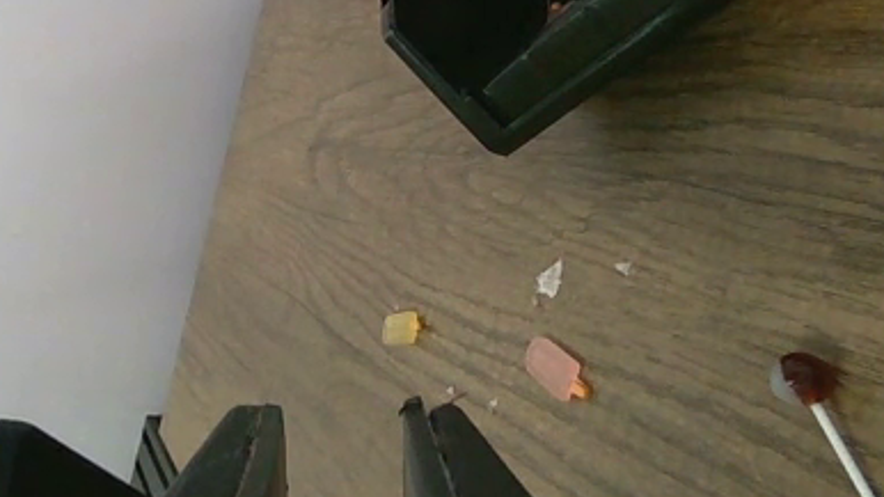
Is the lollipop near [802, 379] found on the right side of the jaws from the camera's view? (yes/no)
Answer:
Yes
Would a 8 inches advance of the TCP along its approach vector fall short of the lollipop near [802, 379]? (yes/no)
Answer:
No
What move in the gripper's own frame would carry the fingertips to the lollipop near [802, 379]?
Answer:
Right by 4.7 inches / down by 3.2 inches / forward by 4.3 inches
